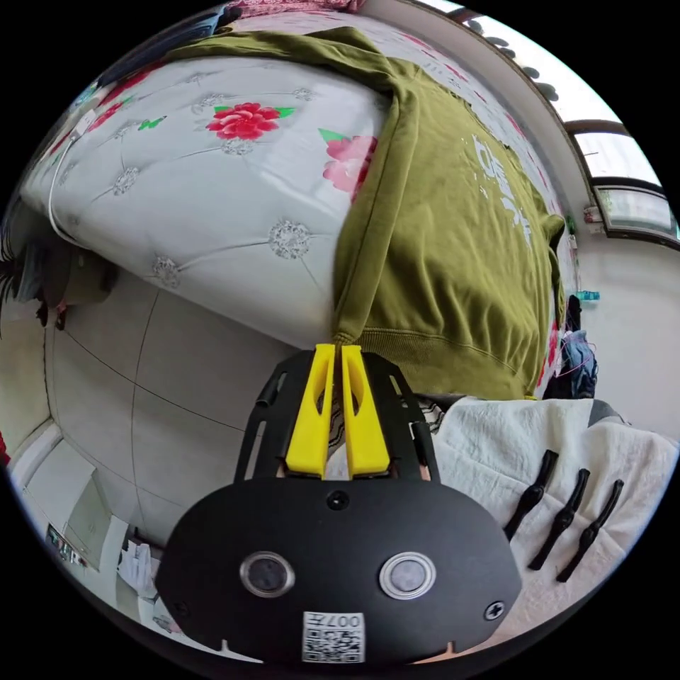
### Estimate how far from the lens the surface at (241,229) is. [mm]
The depth is 124 millimeters.

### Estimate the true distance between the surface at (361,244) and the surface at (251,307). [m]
About 0.104 meters apart.

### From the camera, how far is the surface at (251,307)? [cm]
The camera is 15.0 centimeters from the surface at (251,307).

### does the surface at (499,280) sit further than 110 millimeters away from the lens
yep

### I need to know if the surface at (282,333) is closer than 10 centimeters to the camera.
nope

